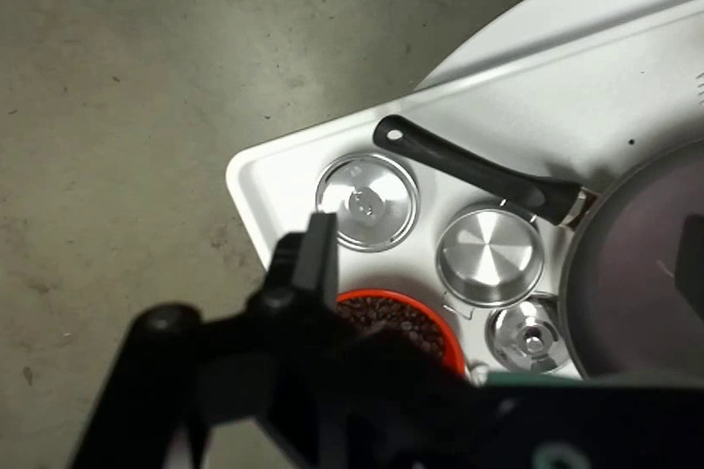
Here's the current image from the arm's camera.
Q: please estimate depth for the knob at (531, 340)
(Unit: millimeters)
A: The knob at (531, 340) has a depth from the camera of 614 millimeters.
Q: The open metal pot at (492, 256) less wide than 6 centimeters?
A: no
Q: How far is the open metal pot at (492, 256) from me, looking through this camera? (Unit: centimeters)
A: The open metal pot at (492, 256) has a depth from the camera of 59.8 centimeters.
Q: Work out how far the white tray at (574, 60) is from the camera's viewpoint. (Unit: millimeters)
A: From the viewpoint of this photo, the white tray at (574, 60) is 548 millimeters away.
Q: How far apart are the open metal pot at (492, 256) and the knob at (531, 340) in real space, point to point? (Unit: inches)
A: The Euclidean distance from the open metal pot at (492, 256) to the knob at (531, 340) measures 3.8 inches.
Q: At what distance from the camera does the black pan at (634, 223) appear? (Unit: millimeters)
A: In this image, the depth of the black pan at (634, 223) is roughly 576 millimeters.
